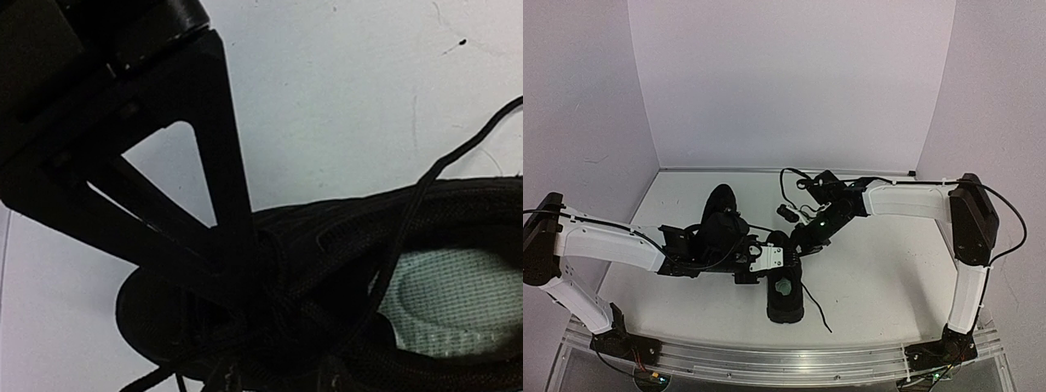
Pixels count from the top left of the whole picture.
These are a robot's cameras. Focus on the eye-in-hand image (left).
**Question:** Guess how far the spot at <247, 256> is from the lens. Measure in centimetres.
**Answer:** 12.3 cm.

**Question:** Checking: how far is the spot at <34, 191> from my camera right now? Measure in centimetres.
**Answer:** 8.8 cm.

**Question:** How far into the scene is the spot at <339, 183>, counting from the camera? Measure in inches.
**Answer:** 9.4 in.

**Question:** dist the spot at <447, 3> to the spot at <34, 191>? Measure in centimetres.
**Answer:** 24.3 cm.

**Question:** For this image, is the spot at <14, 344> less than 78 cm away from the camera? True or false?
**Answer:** True.

